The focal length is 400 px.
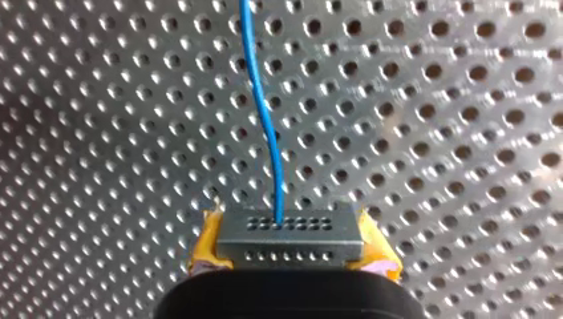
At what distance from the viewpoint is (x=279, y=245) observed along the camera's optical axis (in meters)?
0.112

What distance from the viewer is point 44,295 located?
0.327 meters

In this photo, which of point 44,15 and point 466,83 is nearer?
point 466,83

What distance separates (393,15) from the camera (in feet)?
0.627

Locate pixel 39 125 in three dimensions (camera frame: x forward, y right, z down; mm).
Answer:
(269, -163, -30)

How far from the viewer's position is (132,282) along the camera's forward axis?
29.6 centimetres

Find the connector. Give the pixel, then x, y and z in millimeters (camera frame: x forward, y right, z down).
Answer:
[290,234], at (115, 2, 18)

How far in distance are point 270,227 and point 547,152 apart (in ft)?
0.505

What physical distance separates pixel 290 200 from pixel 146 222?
0.352ft

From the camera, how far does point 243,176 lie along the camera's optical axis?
0.241 metres

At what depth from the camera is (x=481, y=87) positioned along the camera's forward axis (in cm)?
19.2

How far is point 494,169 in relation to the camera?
203 millimetres

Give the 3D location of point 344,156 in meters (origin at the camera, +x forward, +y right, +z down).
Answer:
(0.221, 0.034, -0.008)

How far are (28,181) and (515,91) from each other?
0.312 meters

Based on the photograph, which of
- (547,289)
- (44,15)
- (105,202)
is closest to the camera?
(547,289)

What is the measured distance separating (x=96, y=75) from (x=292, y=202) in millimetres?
143

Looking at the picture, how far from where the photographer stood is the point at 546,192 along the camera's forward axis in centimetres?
20.0
